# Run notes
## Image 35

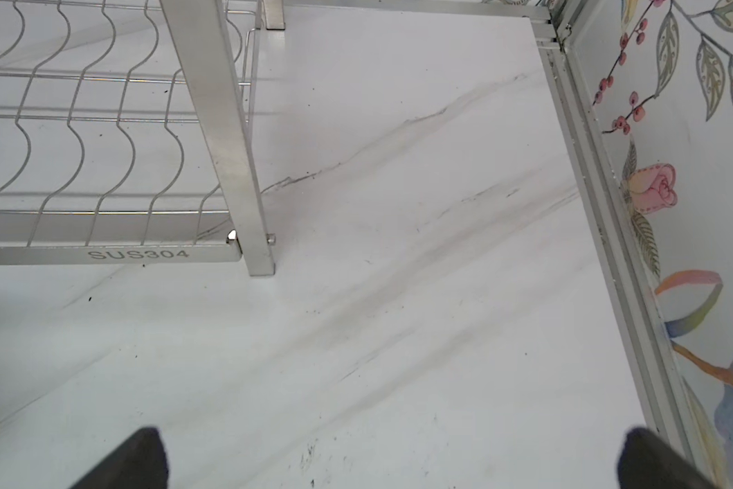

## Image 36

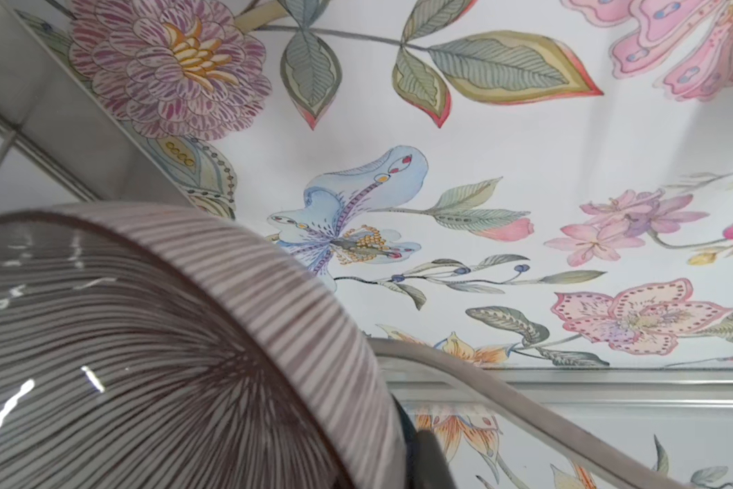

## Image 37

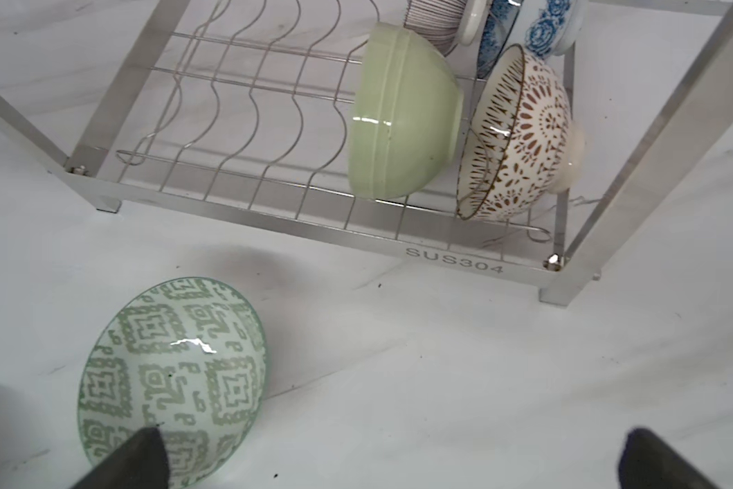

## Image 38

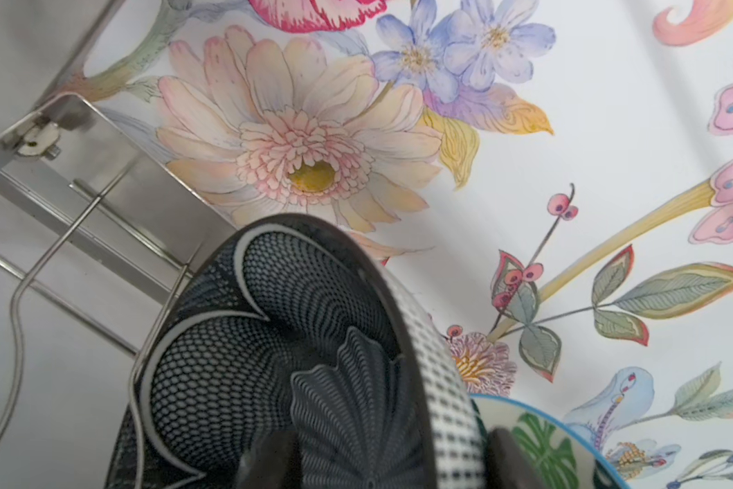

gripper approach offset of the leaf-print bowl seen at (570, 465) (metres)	0.03
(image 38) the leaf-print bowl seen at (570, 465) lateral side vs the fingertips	right
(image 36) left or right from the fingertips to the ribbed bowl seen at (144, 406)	left
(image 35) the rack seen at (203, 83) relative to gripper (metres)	0.08 left, 0.04 up, 0.14 forward
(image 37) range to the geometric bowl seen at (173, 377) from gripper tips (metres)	0.29
